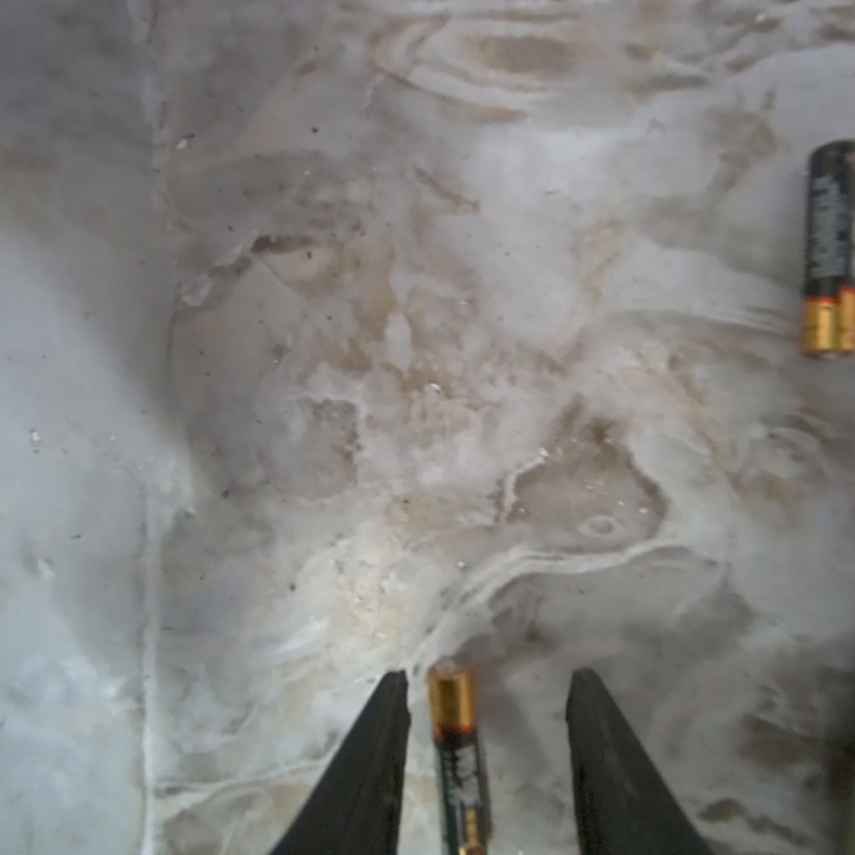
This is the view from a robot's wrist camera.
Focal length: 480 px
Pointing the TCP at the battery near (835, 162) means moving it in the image up.
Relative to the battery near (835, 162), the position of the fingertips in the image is lower.
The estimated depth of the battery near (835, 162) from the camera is 104 mm.
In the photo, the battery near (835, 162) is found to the right of the gripper.
